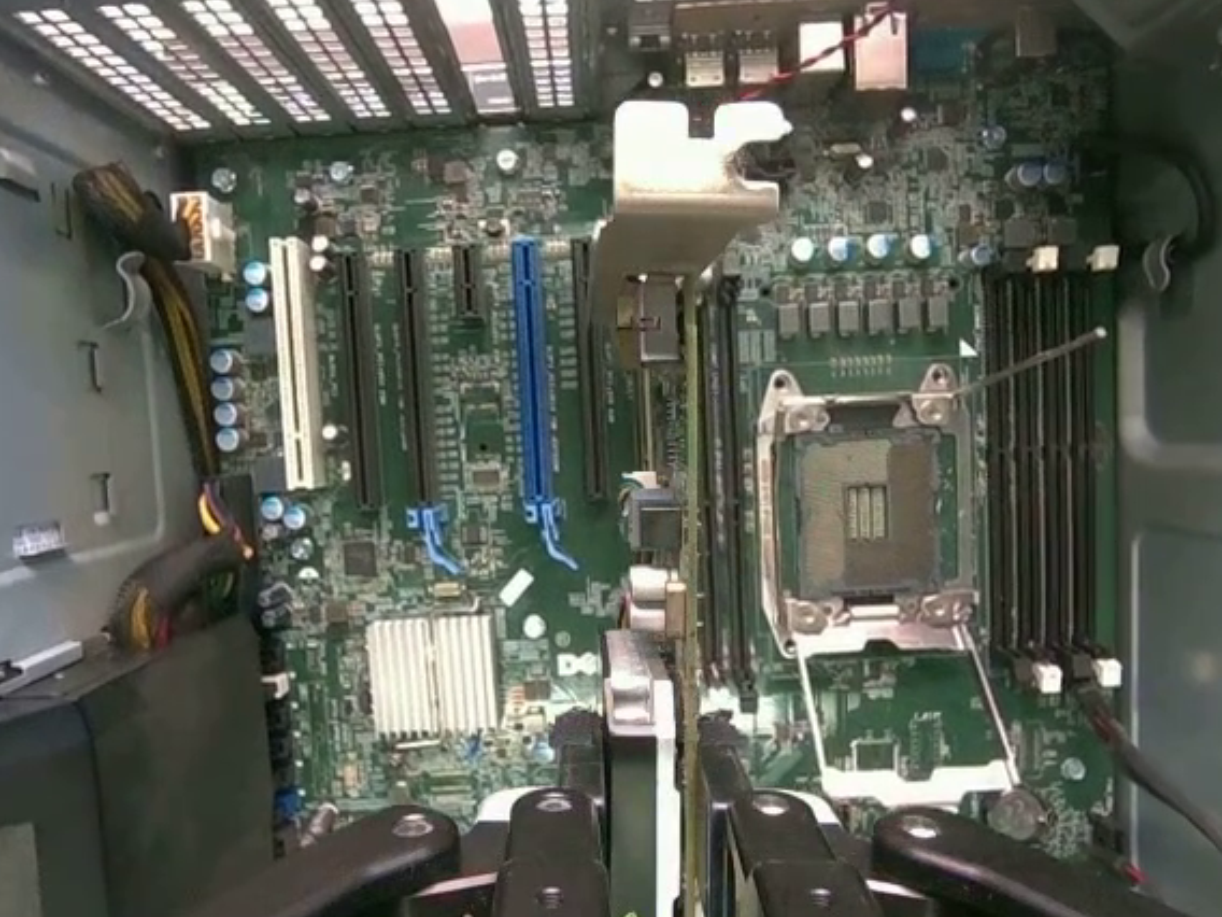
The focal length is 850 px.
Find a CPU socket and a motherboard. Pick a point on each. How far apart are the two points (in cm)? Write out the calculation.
CPU socket: at (863, 476), depth ~ 30.0 cm
Motherboard: at (457, 450), depth ~ 30.2 cm
Gap across the image ~ 14.4 cm
Depth gap = 30.2 - 30.0 = 0.2 cm
Total distance = sqrt(gap across the image**2 + depth gap**2) = sqrt(14.4**2 + 0.2**2) = 14.4 cm
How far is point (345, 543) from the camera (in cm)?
30.4
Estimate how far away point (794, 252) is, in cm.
29.1
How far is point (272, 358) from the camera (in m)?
0.299
